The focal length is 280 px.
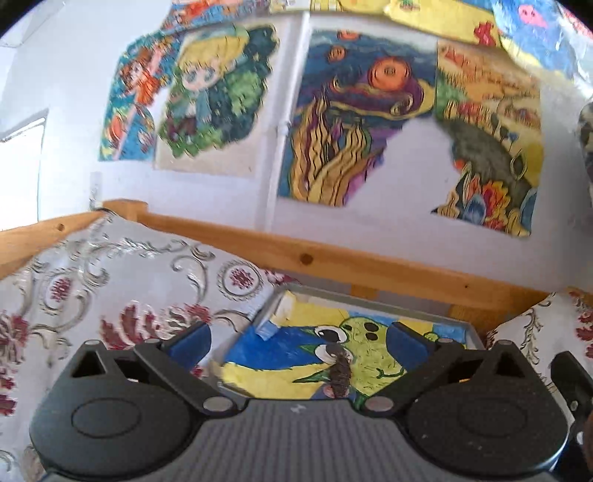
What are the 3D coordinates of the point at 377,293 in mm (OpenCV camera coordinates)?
(132, 60, 448)

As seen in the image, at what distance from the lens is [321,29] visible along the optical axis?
0.412 meters

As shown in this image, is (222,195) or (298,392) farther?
(222,195)

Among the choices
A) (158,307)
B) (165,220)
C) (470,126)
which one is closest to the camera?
(158,307)

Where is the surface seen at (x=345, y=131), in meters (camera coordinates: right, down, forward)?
(0.083, -0.229, 0.458)

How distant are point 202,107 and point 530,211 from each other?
72.2 cm

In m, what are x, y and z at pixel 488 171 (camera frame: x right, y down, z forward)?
(0.359, -0.162, 0.414)

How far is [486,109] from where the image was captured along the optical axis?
0.384m

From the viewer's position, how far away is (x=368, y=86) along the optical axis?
1.404ft

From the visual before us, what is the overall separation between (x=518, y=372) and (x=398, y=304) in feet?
1.309

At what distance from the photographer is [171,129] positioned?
20.55 inches

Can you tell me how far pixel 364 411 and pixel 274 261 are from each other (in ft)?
1.361

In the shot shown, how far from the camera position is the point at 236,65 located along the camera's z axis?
46.4cm

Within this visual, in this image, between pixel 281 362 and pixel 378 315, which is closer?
pixel 281 362

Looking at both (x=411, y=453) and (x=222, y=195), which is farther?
(x=222, y=195)

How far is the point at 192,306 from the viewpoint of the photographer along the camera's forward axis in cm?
32.8

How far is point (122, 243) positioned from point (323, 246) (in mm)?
319

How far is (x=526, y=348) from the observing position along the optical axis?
0.950 feet

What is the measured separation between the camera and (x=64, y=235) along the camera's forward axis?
37.7cm

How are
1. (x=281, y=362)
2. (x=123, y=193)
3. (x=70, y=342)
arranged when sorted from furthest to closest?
(x=123, y=193)
(x=281, y=362)
(x=70, y=342)

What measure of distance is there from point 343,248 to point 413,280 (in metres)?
0.130

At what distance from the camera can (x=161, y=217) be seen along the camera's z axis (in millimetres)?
510

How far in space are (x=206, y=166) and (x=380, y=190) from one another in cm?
34.9
